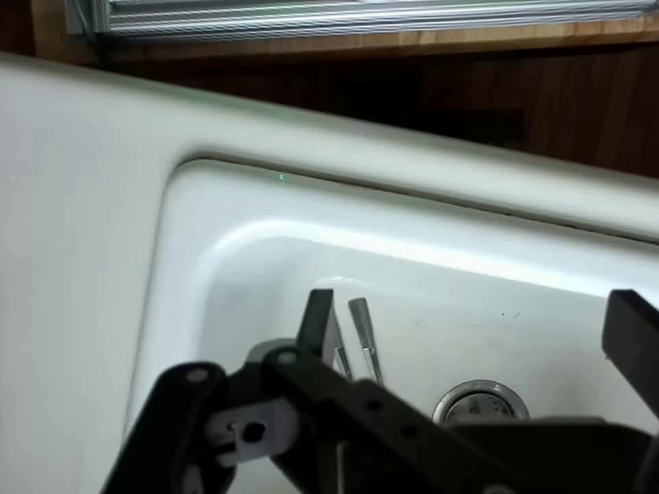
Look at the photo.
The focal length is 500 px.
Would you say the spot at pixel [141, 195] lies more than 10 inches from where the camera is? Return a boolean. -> true
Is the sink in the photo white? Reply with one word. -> Yes
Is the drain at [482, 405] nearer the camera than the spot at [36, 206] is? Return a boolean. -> false
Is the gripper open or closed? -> The gripper is open.
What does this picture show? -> A black gripper is held over a white sink with metal utensils and a round drain in it, next to a wooden surface.
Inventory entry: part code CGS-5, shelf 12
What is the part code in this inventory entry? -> The part code is CGS-5.
